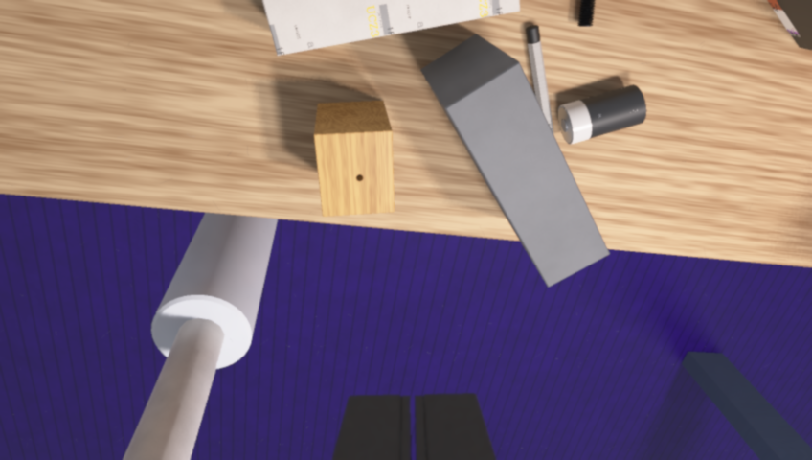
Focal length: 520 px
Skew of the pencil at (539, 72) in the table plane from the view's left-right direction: 74°
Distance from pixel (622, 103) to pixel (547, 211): 0.13 m
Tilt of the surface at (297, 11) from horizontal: 0°
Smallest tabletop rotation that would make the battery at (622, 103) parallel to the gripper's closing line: 14°
